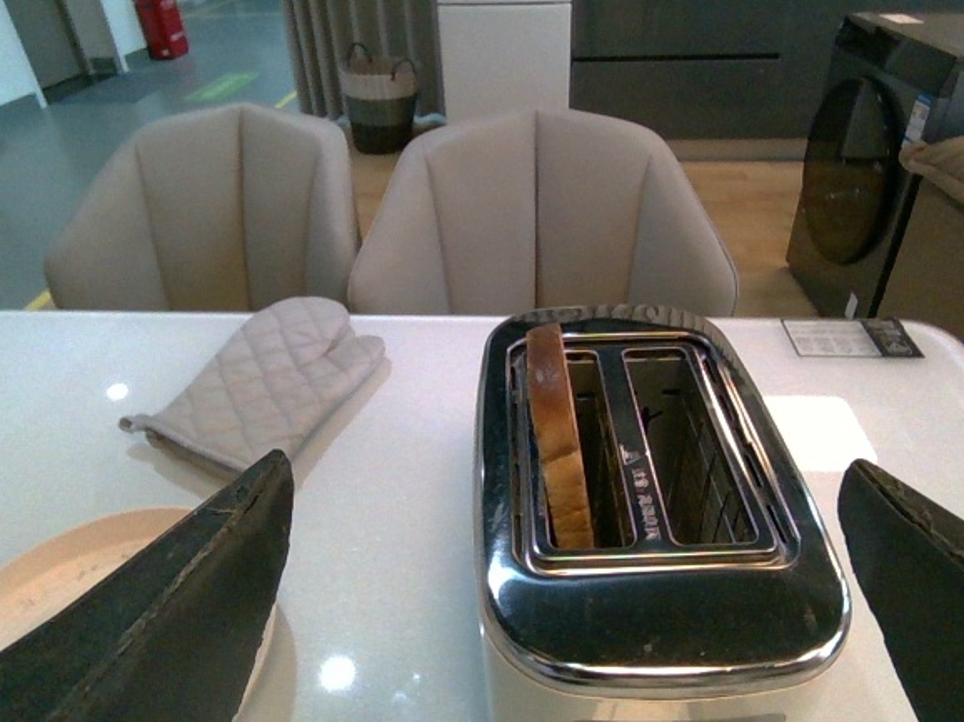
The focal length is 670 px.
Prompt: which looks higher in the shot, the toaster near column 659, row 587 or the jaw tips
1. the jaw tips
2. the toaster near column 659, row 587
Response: 1. the jaw tips

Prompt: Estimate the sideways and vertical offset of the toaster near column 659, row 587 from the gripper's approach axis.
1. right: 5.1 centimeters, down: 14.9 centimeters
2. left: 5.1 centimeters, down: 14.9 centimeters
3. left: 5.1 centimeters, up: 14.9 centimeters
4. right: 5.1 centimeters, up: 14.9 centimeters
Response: 1. right: 5.1 centimeters, down: 14.9 centimeters

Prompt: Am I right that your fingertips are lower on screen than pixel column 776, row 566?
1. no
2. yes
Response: 1. no

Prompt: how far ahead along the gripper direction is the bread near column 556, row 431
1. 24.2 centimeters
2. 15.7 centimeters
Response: 2. 15.7 centimeters

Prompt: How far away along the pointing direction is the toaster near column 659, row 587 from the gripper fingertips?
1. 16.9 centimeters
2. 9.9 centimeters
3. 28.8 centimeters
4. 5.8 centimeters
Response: 2. 9.9 centimeters

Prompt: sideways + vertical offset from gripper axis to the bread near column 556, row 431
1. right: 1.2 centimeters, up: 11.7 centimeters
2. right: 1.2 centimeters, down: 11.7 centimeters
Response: 2. right: 1.2 centimeters, down: 11.7 centimeters

